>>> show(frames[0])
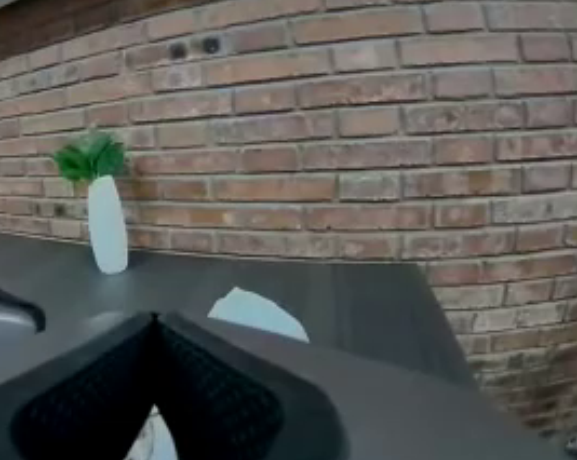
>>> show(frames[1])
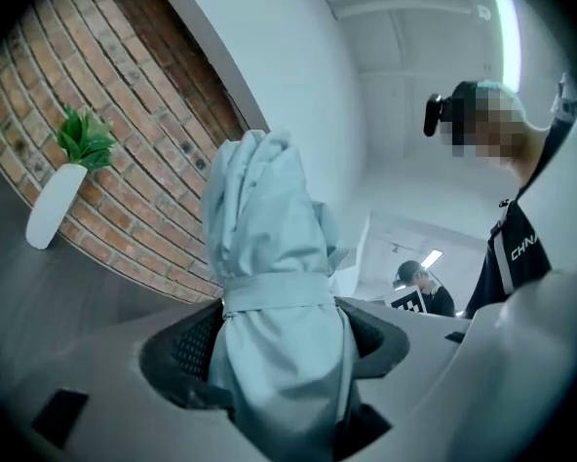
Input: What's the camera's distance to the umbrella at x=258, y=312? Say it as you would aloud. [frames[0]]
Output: Sixteen inches.
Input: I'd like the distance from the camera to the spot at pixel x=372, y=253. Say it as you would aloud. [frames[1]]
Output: One hundred forty-three inches.
